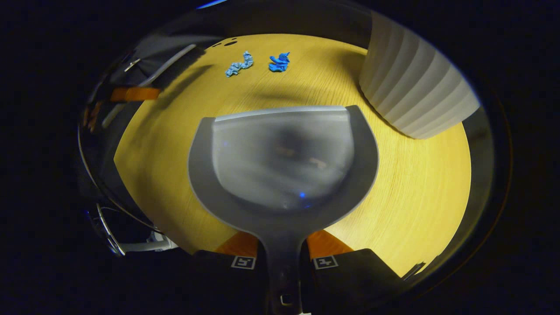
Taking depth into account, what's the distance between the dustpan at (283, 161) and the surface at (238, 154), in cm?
5.1 cm
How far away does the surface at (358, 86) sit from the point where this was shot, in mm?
172 mm
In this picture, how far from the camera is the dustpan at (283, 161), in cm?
14.3 cm
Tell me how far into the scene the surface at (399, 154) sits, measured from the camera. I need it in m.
0.135 m
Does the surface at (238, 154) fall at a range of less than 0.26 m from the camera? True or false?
true
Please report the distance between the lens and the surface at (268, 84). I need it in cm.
18.6 cm
